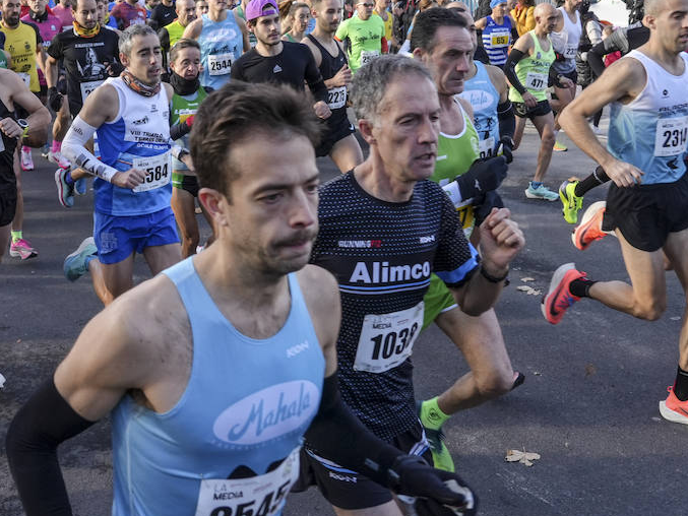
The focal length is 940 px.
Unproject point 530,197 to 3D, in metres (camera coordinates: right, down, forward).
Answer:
(1.95, -0.64, 10.00)

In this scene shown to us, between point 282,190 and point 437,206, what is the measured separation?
143cm

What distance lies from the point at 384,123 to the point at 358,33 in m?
8.03

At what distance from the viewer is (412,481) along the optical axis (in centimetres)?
226

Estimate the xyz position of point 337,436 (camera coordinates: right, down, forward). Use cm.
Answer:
(-2, 43, 234)

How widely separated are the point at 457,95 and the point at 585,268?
10.8ft

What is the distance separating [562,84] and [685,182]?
5.98 meters

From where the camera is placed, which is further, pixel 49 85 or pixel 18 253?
pixel 49 85

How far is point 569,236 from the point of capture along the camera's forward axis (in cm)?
857

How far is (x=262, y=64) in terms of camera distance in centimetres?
706

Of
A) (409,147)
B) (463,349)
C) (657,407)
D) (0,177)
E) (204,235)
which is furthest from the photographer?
(204,235)

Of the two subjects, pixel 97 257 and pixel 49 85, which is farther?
pixel 49 85

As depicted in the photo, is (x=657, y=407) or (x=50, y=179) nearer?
(x=657, y=407)

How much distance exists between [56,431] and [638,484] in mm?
3228

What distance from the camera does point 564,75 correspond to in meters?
11.1

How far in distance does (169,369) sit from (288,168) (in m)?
0.47

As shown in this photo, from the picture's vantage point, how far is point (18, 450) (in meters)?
1.99

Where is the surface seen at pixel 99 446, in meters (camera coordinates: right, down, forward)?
(-1.24, 0.95, 4.75)

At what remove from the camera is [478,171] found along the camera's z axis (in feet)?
11.8

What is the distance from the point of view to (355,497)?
2857 millimetres

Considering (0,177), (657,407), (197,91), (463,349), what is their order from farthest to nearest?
(197,91)
(0,177)
(657,407)
(463,349)

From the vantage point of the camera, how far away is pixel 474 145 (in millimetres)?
4522

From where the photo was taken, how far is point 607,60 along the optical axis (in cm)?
1185
